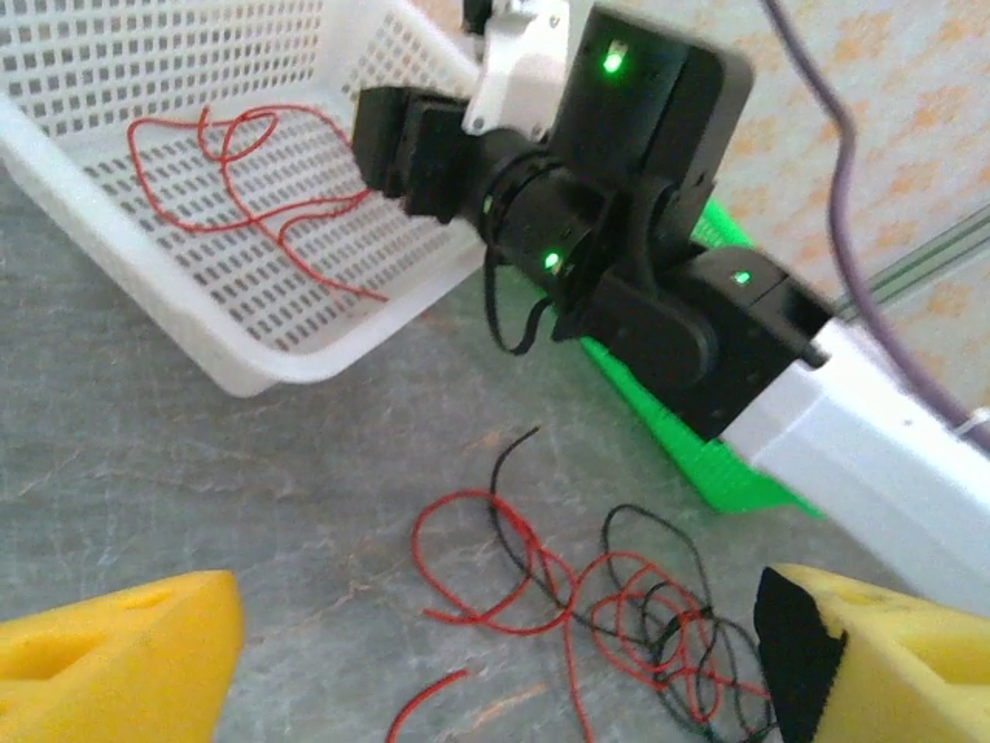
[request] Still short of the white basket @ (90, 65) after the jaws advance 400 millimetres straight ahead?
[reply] Nope
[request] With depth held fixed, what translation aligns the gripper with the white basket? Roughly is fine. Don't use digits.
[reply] Two hundred thirty-nine millimetres left, eighty millimetres up
